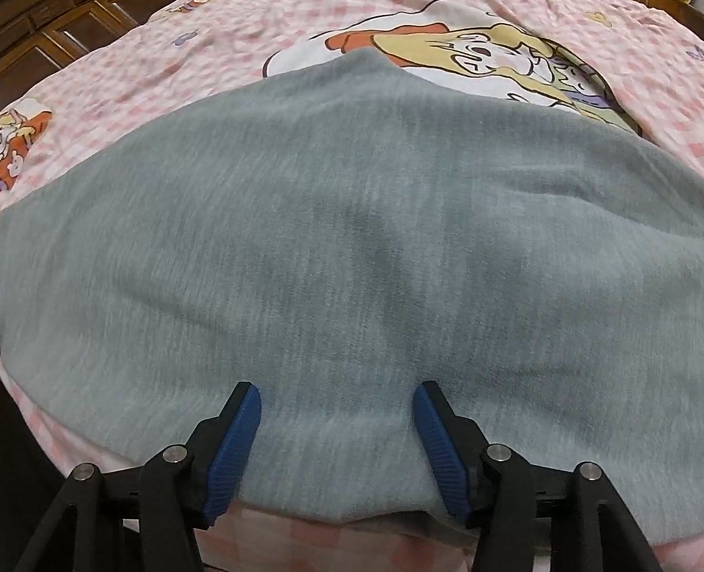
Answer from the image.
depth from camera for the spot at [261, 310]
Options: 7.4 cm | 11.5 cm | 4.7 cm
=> 11.5 cm
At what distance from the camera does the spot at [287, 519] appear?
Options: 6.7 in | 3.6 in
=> 3.6 in
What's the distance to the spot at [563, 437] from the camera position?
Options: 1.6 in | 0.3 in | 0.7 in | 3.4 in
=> 3.4 in
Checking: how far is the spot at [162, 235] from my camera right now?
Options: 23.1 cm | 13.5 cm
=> 13.5 cm
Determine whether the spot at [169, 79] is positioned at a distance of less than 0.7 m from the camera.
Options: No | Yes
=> Yes
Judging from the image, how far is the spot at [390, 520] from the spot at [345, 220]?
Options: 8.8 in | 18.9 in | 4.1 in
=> 4.1 in
